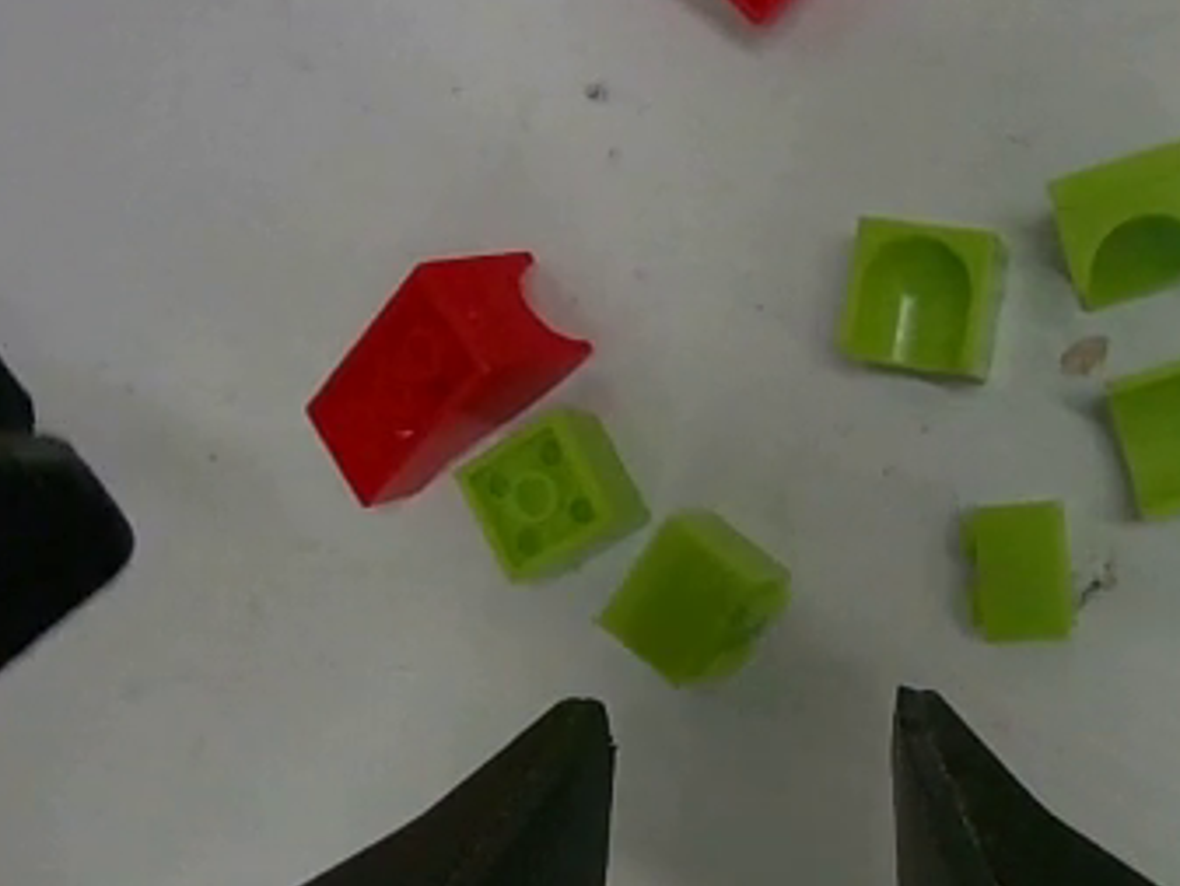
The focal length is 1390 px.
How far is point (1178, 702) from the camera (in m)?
0.160
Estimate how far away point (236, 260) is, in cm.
19.2
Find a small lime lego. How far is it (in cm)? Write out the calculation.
Position in the image: (926, 281)
Endpoints: (849, 284), (994, 309)
Span in the image = √((994 - 849)² + (309 - 284)²) = 147 px
True span ≈ 1.7 cm
Depth = focal length × true span / span in the image = 1390 × 1.7 / 147 = 16.1 cm
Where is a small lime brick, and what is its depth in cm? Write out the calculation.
Position in the image: (554, 499)
Endpoints: (485, 531), (617, 458)
Span in the image = √((617 - 485)² + (531 - 458)²) = 151 px
True span ≈ 1.9 cm
Depth = focal length × true span / span in the image = 1390 × 1.9 / 151 = 17.5 cm
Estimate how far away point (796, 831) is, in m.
0.174
